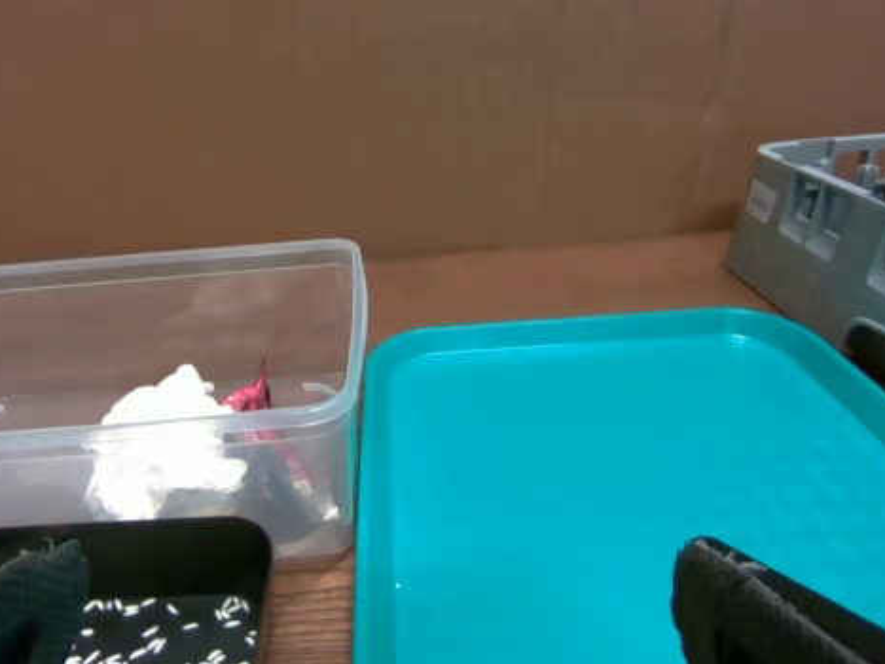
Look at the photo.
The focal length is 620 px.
Which is the closer one to the gripper tips, the teal tray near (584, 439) or the white tissue? the white tissue
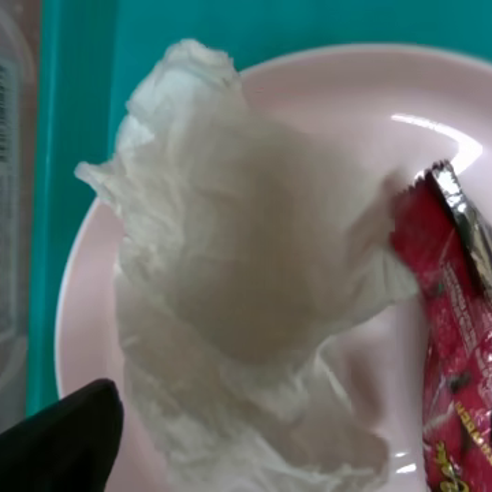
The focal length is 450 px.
Which is the closer one to the gripper tips, the white tissue or the pinkish-white plate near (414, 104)? the white tissue
